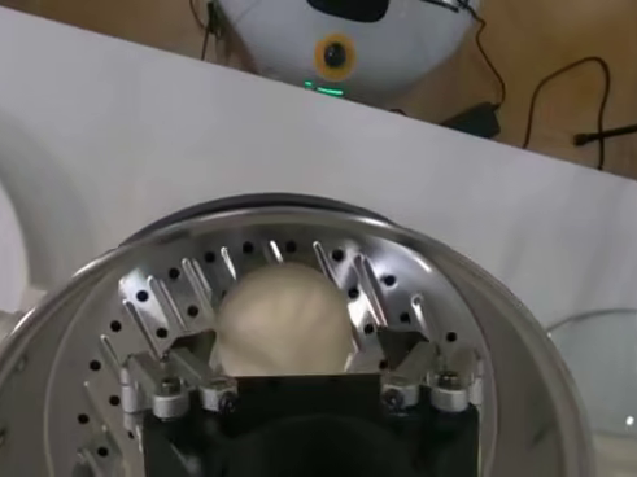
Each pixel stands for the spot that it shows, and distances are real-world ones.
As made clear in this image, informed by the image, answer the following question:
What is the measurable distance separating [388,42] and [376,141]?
1.784ft

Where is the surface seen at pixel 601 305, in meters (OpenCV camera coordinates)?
(0.285, 0.068, 0.449)

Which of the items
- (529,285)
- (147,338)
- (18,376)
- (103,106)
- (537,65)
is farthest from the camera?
(537,65)

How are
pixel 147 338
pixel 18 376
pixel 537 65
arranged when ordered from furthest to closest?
1. pixel 537 65
2. pixel 147 338
3. pixel 18 376

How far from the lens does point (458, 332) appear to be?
0.271 m

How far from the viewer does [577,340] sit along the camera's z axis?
45.0 cm

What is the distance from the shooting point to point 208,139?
37.6 centimetres

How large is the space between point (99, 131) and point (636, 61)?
149.4 centimetres

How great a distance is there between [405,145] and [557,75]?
1107 mm

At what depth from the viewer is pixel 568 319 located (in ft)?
1.461

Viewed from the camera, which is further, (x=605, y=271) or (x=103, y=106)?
(x=605, y=271)

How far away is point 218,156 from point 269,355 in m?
0.210

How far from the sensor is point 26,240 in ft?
1.200

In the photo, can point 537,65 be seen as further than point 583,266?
Yes

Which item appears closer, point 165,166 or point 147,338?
point 147,338

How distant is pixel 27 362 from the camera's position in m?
0.209

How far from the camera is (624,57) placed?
50.49 inches

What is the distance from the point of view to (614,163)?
1.310 meters

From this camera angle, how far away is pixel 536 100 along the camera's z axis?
4.127ft

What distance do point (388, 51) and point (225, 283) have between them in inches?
29.11

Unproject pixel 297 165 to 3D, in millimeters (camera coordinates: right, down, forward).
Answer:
(-20, -66, 390)

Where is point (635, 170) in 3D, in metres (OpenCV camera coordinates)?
(0.926, -0.199, 1.319)

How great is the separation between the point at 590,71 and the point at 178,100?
1319 millimetres
